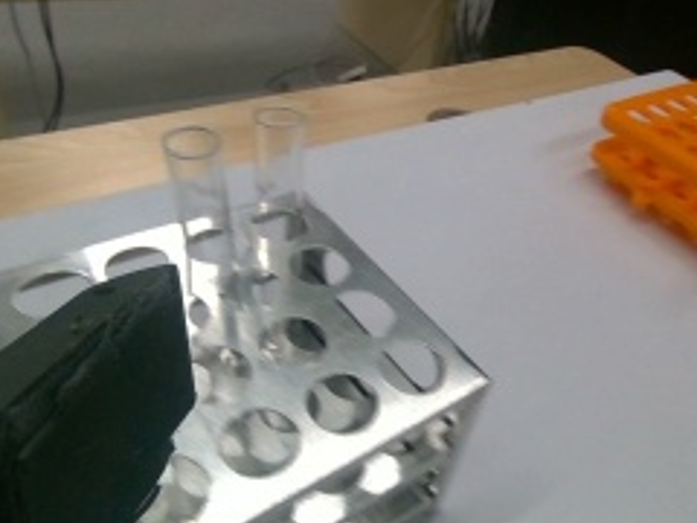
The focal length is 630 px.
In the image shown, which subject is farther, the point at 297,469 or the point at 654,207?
the point at 654,207

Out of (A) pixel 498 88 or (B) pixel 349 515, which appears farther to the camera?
(A) pixel 498 88

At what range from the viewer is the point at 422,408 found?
0.16 m

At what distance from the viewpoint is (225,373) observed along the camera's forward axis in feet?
0.55

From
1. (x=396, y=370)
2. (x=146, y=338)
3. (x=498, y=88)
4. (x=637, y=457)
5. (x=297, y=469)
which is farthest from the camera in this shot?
(x=498, y=88)

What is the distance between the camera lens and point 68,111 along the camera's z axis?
166.1 centimetres

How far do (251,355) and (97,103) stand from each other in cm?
171.5

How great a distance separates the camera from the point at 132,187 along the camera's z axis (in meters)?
0.38

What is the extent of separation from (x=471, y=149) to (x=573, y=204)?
0.08 meters

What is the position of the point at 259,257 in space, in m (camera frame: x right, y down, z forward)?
(-0.027, -0.001, 0.201)

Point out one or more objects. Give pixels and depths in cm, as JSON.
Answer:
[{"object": "rack", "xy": [370, 396], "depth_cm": 16.7}]

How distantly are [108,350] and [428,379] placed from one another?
0.12 metres

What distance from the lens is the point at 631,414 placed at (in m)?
0.26

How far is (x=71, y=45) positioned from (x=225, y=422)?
6.818 feet

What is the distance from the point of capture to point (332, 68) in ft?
6.71

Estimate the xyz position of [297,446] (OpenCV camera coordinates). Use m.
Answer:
(-0.012, 0.044, 0.153)

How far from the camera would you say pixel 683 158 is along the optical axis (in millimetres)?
342

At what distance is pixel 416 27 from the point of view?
190.7 centimetres
